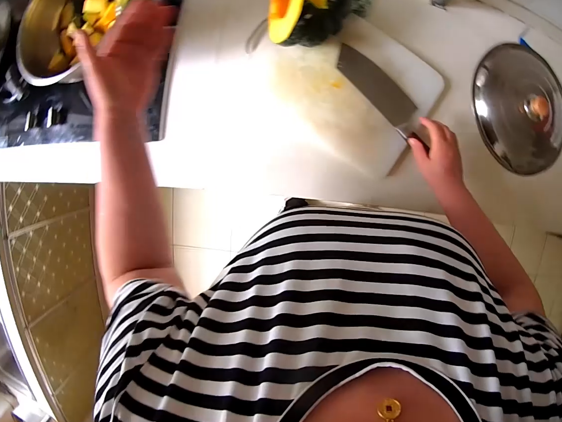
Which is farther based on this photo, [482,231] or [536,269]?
[536,269]

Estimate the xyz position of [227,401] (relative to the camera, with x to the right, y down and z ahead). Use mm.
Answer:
(-35, 114, 156)

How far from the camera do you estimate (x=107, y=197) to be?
0.325m

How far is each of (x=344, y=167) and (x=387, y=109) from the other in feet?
0.466

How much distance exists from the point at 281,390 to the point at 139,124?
31.9 centimetres

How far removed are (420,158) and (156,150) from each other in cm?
51.8

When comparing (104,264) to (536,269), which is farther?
(536,269)

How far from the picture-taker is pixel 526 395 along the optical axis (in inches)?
4.78

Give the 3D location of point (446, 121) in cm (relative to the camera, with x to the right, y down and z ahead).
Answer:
(37.1, -21.3, 60.0)

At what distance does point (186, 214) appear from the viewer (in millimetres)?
1344

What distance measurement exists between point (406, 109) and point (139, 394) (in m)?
0.584

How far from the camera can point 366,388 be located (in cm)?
15.5

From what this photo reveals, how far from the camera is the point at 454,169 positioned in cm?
43.6

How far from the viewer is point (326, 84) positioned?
1.754 feet

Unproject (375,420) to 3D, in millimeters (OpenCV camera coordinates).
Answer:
(52, 120, 138)

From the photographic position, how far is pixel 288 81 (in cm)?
54.0

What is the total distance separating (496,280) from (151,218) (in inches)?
17.29

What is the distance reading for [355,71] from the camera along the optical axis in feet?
1.717

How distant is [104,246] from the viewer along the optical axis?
33.0 cm

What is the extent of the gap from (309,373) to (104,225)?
0.297 metres
